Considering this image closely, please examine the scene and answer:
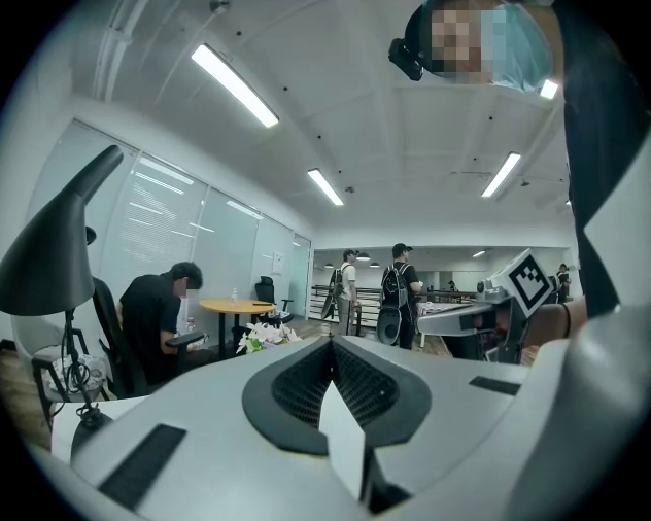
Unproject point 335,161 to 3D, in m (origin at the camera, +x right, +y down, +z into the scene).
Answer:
(0.213, -2.174, 3.040)

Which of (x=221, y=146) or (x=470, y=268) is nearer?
(x=221, y=146)

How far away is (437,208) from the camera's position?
3.53m

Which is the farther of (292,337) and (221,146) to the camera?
(221,146)

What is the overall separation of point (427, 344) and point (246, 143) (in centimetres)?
509.8

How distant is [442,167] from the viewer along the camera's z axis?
8.734 feet

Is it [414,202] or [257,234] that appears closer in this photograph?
[257,234]

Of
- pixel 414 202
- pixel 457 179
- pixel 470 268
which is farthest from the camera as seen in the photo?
pixel 470 268

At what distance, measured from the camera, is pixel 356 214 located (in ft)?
14.34

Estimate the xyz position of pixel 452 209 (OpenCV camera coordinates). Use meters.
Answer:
(3.407, -1.366, 3.361)

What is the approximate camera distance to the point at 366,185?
373.6 centimetres

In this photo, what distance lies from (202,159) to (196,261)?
151.2cm

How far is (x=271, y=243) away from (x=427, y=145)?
3729 mm

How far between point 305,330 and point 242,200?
296.3 cm

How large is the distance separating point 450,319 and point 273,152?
3.58m

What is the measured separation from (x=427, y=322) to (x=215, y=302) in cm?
226.3

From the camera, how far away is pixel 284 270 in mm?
3512

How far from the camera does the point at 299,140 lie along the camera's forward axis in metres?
2.35

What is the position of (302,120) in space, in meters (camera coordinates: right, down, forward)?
(-0.398, -2.389, 2.103)

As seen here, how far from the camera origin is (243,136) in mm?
2201

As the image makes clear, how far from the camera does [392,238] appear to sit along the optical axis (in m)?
3.85

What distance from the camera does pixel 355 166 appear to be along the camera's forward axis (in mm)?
3138

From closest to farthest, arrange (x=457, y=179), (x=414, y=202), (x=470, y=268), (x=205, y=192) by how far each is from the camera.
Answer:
1. (x=205, y=192)
2. (x=457, y=179)
3. (x=414, y=202)
4. (x=470, y=268)
